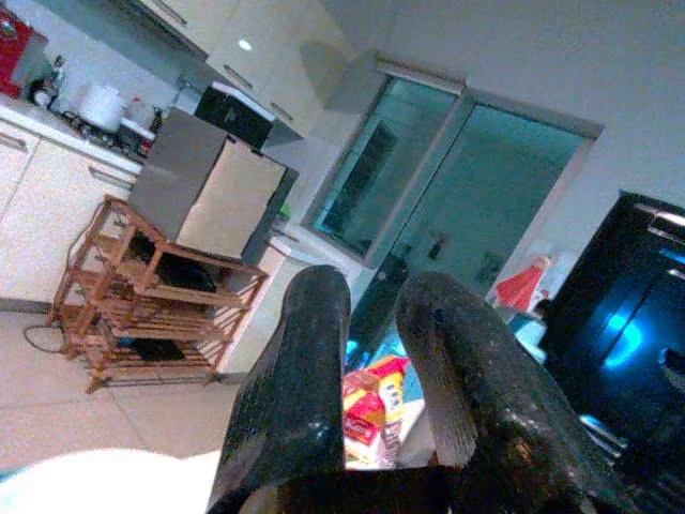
Distance to pixel (641, 424) exceeds distance to pixel (105, 488) by how much in cm?
Answer: Pixel (641, 424) is 23.6 cm farther back.
Which has more distance from the camera: pixel (656, 434) or pixel (65, 275)?
Answer: Pixel (65, 275), by depth.
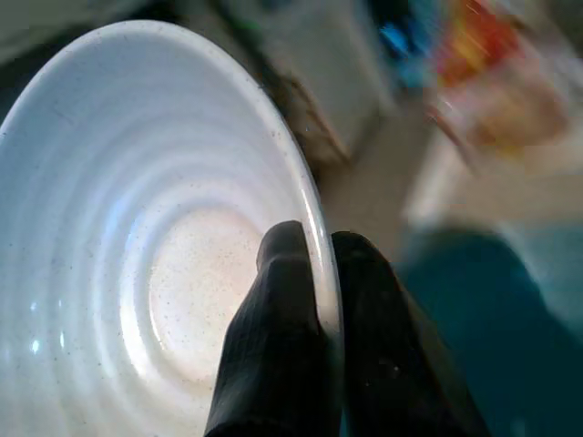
Distance to pixel (155, 362) exceeds distance to pixel (240, 169) by how much in cm?
Answer: Pixel (155, 362) is 2.1 cm farther back.
Which has more distance from the camera: pixel (541, 79) or pixel (92, 198)?
Answer: Pixel (541, 79), by depth.
